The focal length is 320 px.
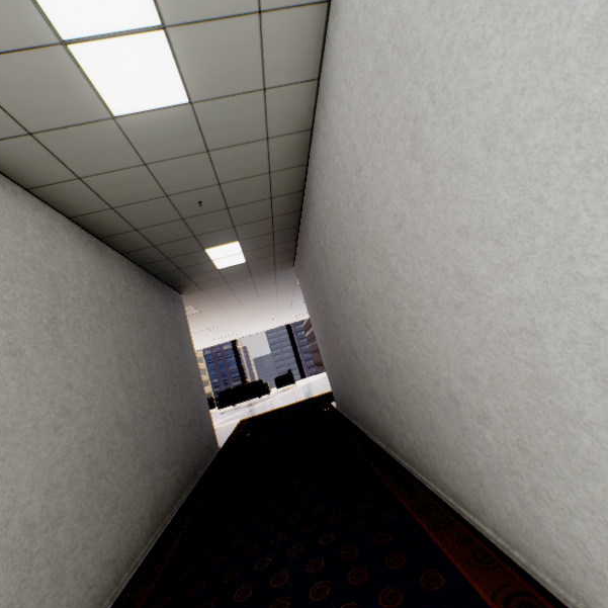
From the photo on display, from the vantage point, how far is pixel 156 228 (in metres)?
3.61

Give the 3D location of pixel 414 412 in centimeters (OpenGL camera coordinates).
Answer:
(78, -76, -227)

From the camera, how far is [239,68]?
6.63 ft

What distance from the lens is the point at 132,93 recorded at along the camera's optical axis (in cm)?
198

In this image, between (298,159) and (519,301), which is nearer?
(519,301)

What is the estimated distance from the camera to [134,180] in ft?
9.01

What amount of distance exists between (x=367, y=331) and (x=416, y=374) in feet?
2.72

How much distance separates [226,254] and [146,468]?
301 cm

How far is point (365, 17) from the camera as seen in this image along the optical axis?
4.89 ft

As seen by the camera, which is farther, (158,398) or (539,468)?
(158,398)

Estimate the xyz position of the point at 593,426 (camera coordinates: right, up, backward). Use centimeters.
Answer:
(83, -35, -91)

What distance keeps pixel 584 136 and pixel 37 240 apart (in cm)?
317

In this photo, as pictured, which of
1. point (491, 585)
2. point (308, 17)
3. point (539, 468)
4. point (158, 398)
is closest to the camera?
point (539, 468)

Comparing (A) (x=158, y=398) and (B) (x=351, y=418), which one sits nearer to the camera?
(A) (x=158, y=398)

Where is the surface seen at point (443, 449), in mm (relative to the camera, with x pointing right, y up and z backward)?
(852, -888, -1955)

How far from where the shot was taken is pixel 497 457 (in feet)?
4.66

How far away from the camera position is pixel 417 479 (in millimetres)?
2564

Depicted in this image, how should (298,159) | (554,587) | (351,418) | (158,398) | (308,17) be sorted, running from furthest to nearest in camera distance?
1. (351,418)
2. (158,398)
3. (298,159)
4. (308,17)
5. (554,587)

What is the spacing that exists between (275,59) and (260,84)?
20cm

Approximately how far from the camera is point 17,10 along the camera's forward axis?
57.1 inches

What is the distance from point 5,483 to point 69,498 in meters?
0.50

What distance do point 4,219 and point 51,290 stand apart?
55 centimetres

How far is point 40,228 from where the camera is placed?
2.56 metres
